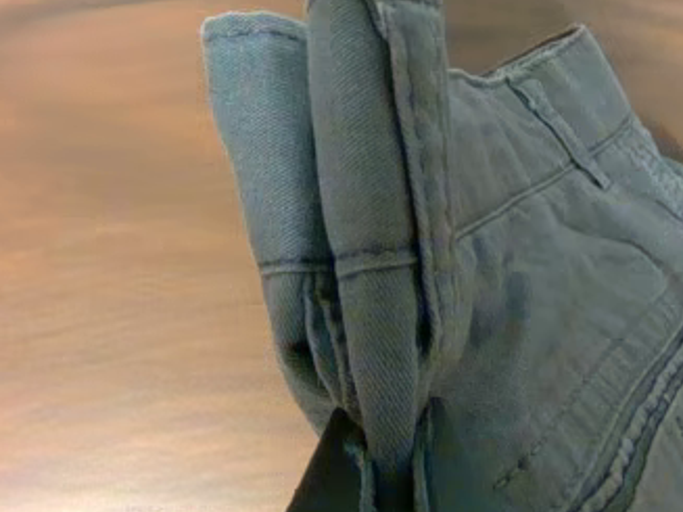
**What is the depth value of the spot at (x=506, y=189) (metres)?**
0.24 metres

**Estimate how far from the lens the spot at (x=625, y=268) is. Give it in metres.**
0.25 metres

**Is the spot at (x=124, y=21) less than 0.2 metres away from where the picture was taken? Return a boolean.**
false

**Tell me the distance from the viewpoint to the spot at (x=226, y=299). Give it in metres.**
0.26 metres

